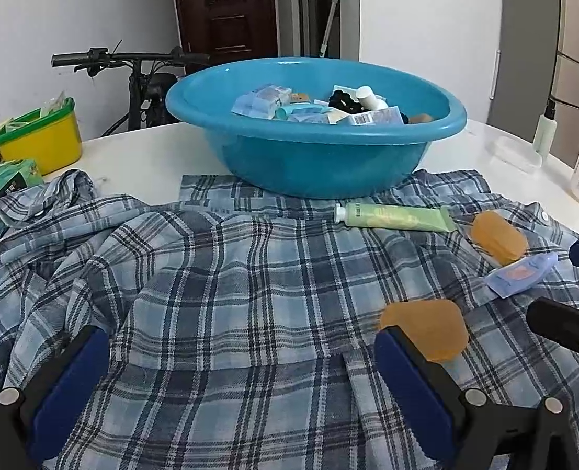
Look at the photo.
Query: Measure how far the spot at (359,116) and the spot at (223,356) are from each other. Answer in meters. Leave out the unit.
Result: 0.254
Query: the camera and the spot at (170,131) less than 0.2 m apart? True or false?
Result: false
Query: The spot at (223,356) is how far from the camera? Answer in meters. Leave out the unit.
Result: 0.191
